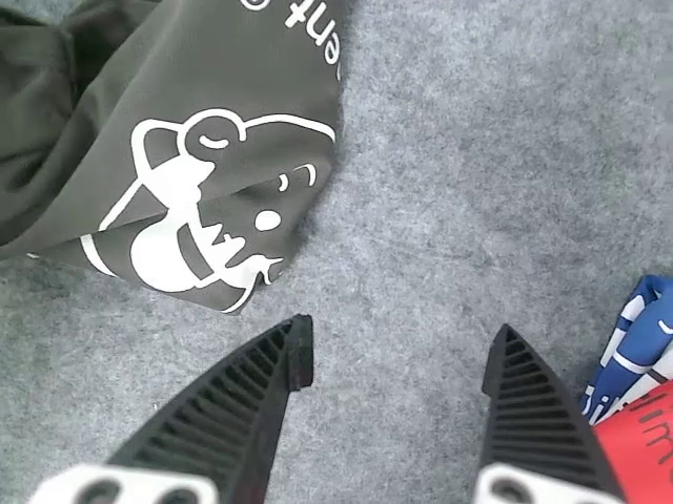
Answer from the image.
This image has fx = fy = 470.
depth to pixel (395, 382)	10 in
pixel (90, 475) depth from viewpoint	3 in
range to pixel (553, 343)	10 in
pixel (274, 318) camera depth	10 in
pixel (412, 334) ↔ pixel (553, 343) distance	3 in
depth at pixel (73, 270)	10 in
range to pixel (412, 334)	10 in
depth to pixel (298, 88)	9 in
